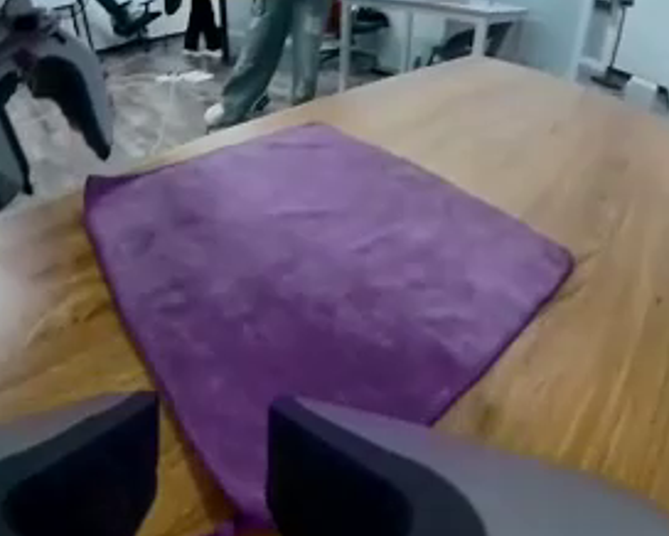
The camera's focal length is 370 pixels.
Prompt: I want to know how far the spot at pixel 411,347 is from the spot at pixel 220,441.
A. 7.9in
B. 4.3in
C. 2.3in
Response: B. 4.3in

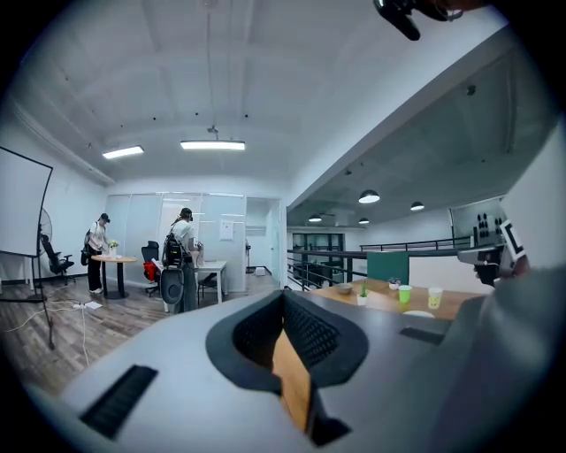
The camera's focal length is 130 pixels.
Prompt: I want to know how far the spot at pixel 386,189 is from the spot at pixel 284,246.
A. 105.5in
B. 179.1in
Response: B. 179.1in

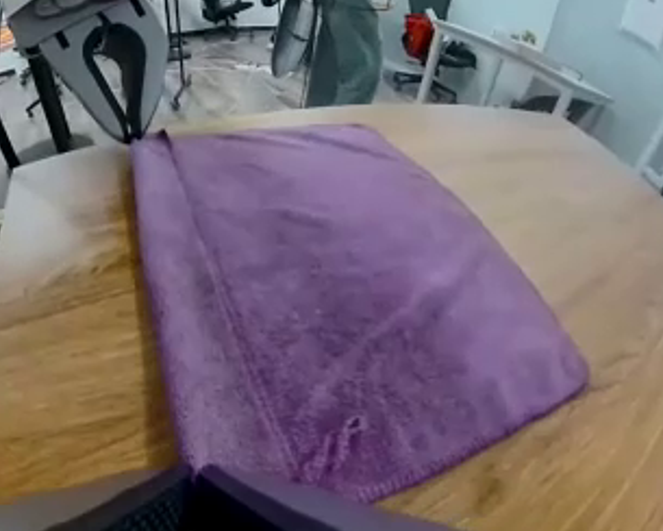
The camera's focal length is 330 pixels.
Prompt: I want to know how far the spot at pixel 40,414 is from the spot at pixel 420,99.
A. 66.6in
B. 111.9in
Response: B. 111.9in

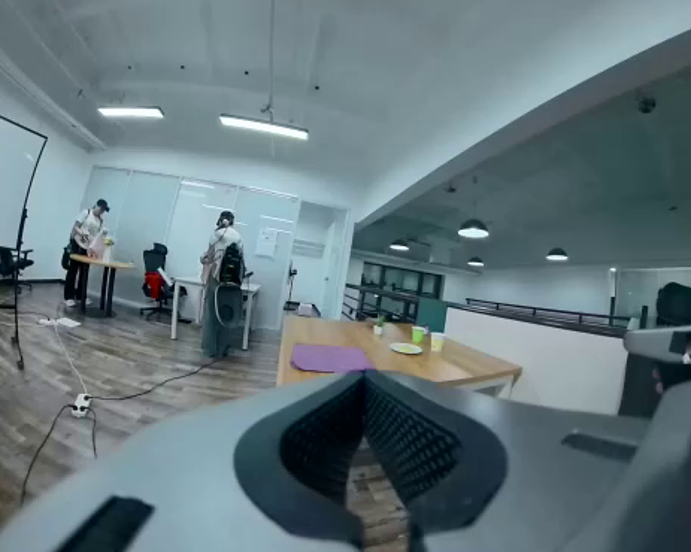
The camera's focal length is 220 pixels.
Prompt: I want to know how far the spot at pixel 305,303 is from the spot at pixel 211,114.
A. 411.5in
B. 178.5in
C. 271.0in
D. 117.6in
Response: B. 178.5in

